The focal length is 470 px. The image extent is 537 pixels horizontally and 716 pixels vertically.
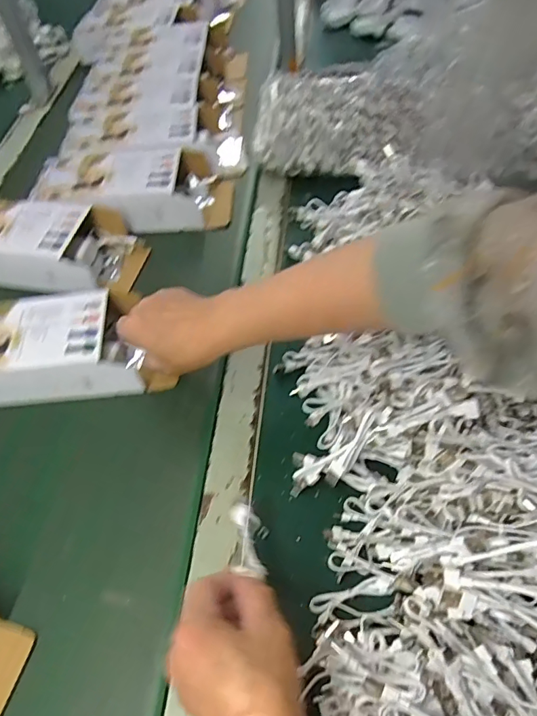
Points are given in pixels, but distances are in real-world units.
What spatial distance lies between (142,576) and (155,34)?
0.925 meters

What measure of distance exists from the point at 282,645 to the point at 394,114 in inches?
24.30

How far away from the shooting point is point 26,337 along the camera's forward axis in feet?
1.598

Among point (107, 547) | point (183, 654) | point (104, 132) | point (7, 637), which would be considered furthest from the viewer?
point (104, 132)

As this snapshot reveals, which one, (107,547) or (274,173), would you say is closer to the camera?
(107,547)

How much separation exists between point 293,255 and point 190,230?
157 mm

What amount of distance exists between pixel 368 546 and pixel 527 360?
181mm

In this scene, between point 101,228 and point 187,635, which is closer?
point 187,635

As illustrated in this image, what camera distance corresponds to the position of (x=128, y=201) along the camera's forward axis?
63.8 cm

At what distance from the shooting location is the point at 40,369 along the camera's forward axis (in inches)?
18.28

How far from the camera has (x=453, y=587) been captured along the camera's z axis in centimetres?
29.0

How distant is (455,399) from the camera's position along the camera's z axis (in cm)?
37.1

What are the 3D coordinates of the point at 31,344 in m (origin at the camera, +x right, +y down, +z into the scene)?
(-0.240, -0.009, 0.481)

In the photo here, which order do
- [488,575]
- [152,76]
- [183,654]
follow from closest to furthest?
[183,654] < [488,575] < [152,76]

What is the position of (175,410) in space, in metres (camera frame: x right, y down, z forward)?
(-0.111, 0.066, 0.551)

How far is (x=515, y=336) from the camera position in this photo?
0.289m

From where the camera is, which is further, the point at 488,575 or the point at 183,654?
the point at 488,575

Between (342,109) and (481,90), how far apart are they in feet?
0.569

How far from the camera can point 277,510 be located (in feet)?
1.296

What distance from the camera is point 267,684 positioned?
8.55 inches

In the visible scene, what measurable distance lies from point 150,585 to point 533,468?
384mm

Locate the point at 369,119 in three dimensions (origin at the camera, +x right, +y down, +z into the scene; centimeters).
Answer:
(12.2, -27.8, 62.4)

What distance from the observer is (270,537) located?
379mm
